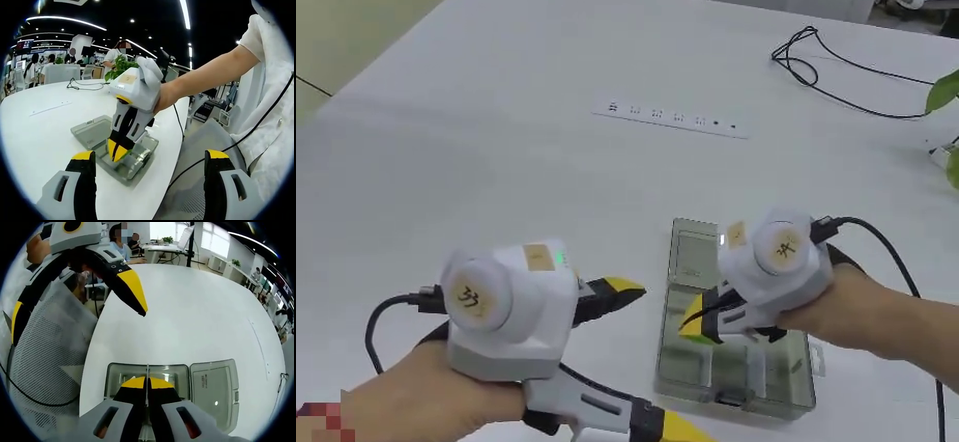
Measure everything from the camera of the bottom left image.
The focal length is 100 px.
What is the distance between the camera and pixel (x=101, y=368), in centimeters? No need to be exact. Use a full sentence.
The z-distance from the camera to pixel (x=101, y=368) is 17 centimeters.

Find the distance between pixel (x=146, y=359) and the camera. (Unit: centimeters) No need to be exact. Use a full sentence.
From where the picture was taken, pixel (x=146, y=359) is about 18 centimeters away.

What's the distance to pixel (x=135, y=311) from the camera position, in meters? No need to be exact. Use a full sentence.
The estimated depth of pixel (x=135, y=311) from the camera is 0.25 meters.

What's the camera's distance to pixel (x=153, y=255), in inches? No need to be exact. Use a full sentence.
Pixel (x=153, y=255) appears at a camera distance of 61 inches.

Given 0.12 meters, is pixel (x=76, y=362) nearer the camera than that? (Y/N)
N

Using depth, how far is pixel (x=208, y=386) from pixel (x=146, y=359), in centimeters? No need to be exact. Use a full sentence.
Pixel (x=208, y=386) and pixel (x=146, y=359) are 12 centimeters apart.

